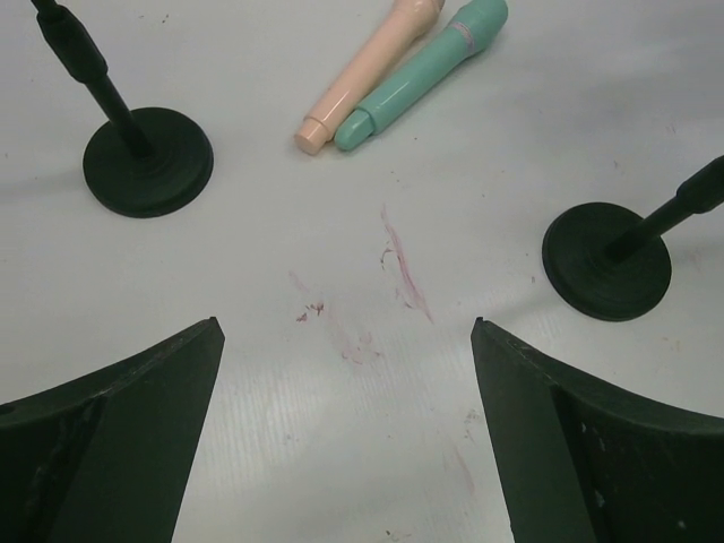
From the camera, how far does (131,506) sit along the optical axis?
93 millimetres

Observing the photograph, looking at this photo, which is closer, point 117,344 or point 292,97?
point 117,344

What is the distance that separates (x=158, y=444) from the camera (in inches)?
4.16

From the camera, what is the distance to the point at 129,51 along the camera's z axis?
0.45 metres

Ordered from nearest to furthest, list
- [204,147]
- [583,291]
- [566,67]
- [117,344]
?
[117,344]
[583,291]
[204,147]
[566,67]

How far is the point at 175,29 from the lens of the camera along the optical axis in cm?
46.2

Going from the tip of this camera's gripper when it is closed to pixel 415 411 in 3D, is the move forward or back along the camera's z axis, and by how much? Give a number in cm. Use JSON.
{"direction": "forward", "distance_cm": 18.9}

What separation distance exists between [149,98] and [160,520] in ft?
1.41

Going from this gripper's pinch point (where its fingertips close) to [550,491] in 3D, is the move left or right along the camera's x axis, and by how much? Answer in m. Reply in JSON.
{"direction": "right", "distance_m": 0.044}

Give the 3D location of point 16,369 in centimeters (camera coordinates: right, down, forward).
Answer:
(-26.5, 7.0, 33.3)

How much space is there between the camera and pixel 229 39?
461 mm

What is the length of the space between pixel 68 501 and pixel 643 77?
1.938 feet

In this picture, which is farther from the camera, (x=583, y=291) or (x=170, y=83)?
(x=170, y=83)

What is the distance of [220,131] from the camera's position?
0.42m

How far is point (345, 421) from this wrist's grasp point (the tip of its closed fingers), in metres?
0.20

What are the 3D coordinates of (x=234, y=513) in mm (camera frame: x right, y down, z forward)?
(-91, 165, 307)

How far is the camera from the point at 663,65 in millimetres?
483

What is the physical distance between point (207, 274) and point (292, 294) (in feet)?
0.24

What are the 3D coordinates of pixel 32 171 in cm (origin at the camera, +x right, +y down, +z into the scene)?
(-29.9, -9.5, 39.4)

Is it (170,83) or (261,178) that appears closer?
(261,178)

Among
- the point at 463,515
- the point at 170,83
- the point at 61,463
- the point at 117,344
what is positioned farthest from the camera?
the point at 170,83

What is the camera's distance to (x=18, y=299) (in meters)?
0.35

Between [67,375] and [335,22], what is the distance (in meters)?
0.43

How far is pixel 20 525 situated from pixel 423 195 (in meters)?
0.37

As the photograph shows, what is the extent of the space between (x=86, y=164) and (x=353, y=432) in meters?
0.32

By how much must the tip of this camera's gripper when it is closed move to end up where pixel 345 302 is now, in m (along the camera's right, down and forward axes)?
(-0.010, 0.002, 0.217)

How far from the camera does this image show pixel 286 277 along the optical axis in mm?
371
